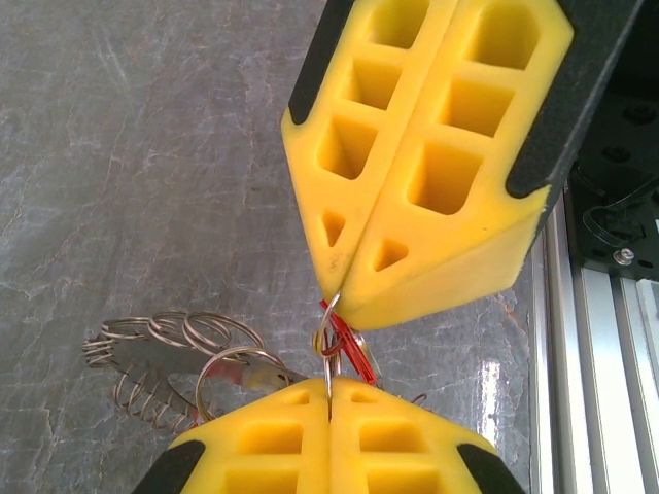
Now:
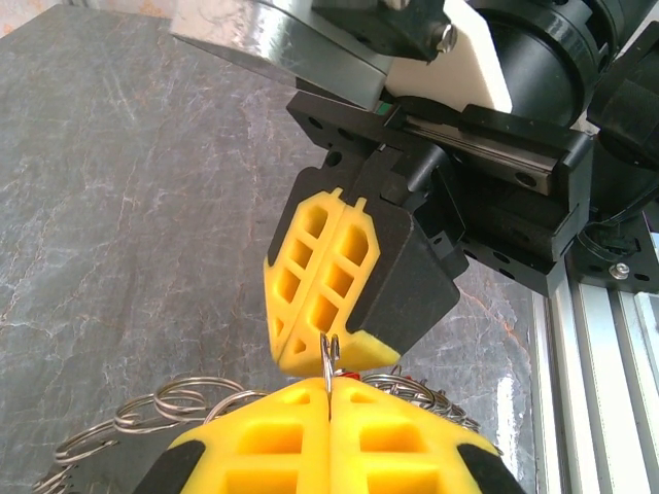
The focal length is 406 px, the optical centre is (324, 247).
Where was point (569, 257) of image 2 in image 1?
[573, 241]
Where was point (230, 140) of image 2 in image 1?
[226, 103]
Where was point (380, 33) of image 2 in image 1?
moved
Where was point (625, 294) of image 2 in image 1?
[627, 281]
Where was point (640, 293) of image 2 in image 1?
[643, 280]
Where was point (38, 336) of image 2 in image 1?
[16, 297]
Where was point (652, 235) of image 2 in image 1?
[656, 222]
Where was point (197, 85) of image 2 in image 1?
[192, 44]
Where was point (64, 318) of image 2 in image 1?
[44, 280]
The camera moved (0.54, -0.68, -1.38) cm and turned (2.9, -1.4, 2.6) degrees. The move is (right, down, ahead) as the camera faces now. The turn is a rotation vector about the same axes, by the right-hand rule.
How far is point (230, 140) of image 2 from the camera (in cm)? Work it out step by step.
Match in image 1: (226, 103)
Lens distortion: small
Without the rotation = (226, 103) rotated by (-2.9, 1.4, -2.6) degrees = (232, 131)
Parallax in y = 131 - 140 = -9 px, too small to triangulate
Estimated depth ≈ 43.2 cm
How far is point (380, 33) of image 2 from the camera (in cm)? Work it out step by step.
Match in image 1: it moved, so can't triangulate
Estimated depth ≈ 7.8 cm
